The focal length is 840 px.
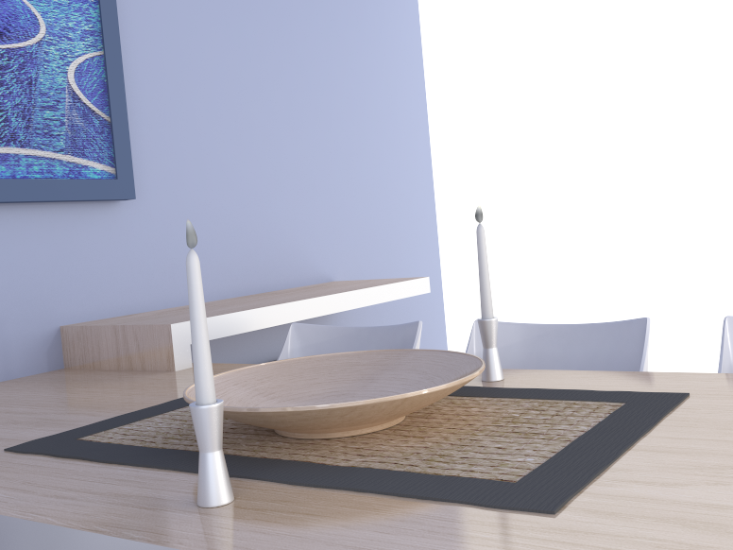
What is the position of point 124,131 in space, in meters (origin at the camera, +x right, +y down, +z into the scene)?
(-0.73, -0.43, 2.56)

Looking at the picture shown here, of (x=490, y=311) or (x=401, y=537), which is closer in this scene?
(x=401, y=537)

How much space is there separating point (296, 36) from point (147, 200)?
1.05 metres

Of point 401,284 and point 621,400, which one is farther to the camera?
point 401,284

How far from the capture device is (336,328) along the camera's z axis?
7.79 ft

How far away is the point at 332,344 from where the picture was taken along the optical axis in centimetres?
237

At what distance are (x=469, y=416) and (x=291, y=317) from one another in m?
1.27

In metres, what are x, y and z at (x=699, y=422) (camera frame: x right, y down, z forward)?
(0.48, 0.21, 1.19)

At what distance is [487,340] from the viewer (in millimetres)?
1641

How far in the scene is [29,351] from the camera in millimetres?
2358

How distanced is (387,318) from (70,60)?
1862 mm

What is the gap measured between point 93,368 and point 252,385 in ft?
3.33

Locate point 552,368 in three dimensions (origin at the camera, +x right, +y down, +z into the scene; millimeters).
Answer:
(445, 223, 1996)

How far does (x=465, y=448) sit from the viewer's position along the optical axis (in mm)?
1165

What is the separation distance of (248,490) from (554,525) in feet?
1.34

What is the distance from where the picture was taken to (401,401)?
1.18 meters

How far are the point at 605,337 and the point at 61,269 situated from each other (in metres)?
1.53

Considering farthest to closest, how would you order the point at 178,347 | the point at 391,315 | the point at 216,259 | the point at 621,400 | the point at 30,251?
the point at 391,315 > the point at 216,259 > the point at 30,251 > the point at 178,347 > the point at 621,400

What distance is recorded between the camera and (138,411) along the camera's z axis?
5.45 ft

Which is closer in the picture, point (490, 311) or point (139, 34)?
point (490, 311)

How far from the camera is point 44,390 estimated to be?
2.06 meters

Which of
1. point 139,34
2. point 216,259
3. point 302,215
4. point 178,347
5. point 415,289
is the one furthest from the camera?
point 302,215

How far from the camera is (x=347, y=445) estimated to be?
125 cm
